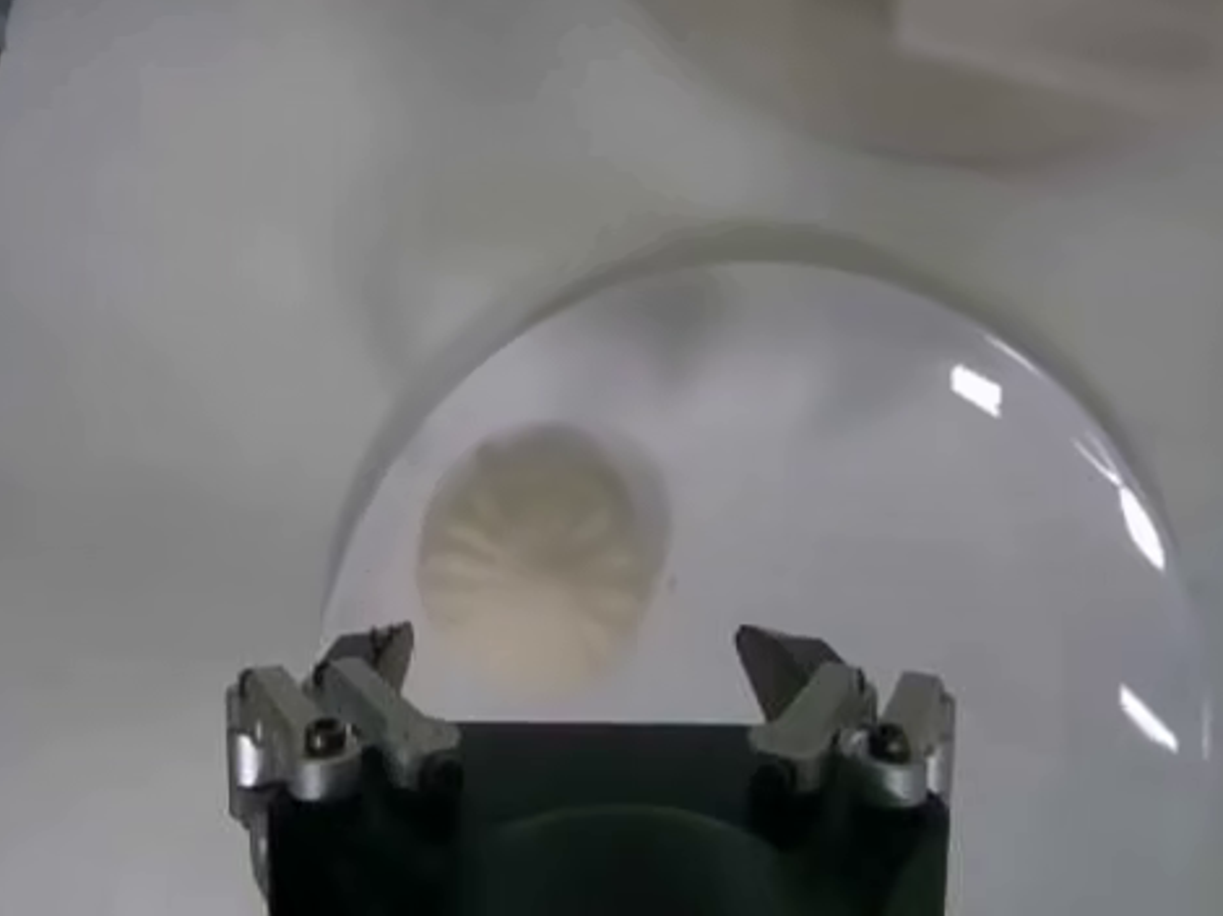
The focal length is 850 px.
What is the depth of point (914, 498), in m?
0.32
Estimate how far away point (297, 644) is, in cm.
31.6
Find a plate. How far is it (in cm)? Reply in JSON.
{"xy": [906, 508], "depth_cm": 32.3}
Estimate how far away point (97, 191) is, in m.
0.33
